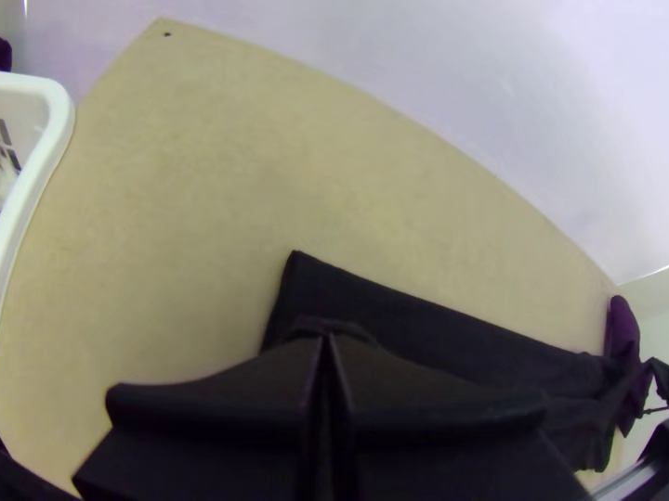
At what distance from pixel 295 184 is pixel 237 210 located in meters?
0.049

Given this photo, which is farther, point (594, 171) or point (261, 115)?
point (594, 171)

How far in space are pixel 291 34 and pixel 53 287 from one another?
0.394 metres

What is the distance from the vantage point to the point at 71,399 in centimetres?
11.5

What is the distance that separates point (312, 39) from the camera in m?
0.357

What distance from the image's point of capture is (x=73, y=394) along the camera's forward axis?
11.7 cm

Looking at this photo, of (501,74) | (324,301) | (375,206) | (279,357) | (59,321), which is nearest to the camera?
(279,357)

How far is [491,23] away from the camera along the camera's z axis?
29.0cm

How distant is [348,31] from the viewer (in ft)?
1.118

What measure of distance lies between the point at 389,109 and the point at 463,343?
24.2cm

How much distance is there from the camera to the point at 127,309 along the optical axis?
14.8 cm

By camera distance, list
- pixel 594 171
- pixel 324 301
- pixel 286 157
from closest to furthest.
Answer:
pixel 324 301 → pixel 286 157 → pixel 594 171

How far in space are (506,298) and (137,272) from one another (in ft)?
1.114

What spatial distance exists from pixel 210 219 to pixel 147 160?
0.061 metres

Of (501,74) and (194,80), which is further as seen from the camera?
(501,74)

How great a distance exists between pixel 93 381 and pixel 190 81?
22.4cm

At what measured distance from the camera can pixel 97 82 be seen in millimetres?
171

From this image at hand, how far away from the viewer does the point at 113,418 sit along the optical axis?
3.6 cm

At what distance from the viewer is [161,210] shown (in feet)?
0.572

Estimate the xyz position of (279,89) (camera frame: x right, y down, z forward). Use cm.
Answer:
(-4.7, -14.0, 25.0)

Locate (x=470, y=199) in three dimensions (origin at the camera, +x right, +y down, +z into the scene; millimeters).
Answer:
(151, -58, 331)

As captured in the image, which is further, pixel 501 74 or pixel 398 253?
pixel 501 74

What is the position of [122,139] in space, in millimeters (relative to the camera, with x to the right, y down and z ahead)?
(-143, -76, 173)
